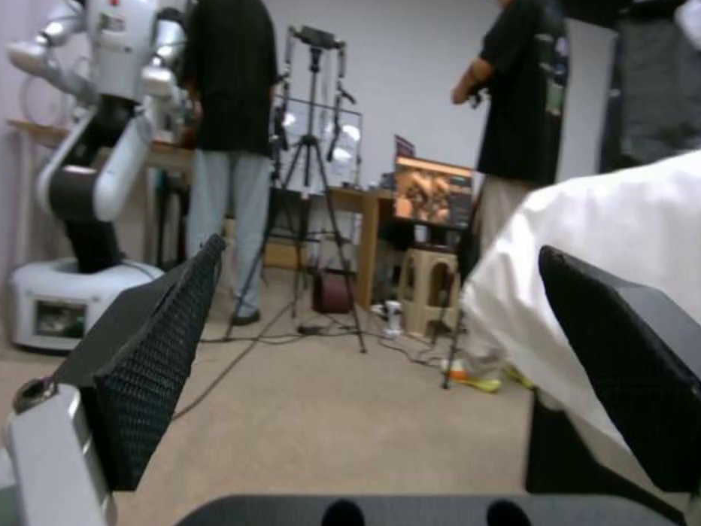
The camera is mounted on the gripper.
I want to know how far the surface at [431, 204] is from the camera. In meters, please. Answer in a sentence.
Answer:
In this image, the depth of the surface at [431, 204] is roughly 2.698 meters.
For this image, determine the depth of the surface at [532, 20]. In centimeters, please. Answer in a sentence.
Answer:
The camera is separated from the surface at [532, 20] by 157.7 centimeters.
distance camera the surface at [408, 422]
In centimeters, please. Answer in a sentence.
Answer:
From where the picture was taken, the surface at [408, 422] is about 131.7 centimeters away.
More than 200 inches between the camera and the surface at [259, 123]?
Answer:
No.
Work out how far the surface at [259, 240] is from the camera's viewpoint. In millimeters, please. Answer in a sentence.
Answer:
The surface at [259, 240] appears at a camera distance of 2078 millimeters.
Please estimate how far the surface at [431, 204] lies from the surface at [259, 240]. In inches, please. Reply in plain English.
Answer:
Straight-line distance, the surface at [431, 204] to the surface at [259, 240]: 50.8 inches.
